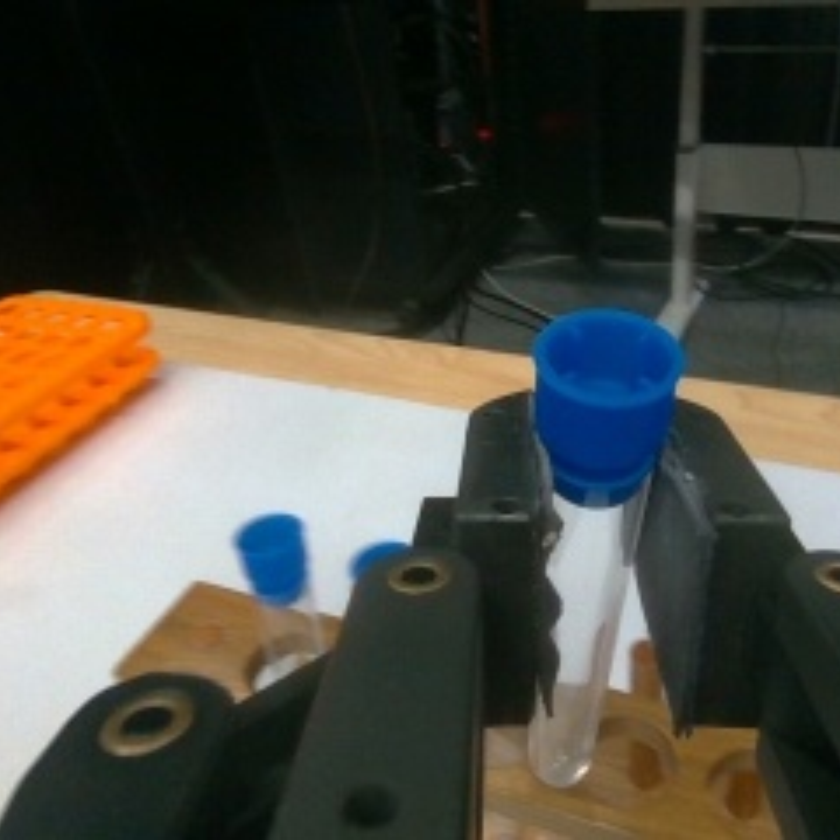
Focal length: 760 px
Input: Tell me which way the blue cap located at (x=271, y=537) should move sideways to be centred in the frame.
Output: Right
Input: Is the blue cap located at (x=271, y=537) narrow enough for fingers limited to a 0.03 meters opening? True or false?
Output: True
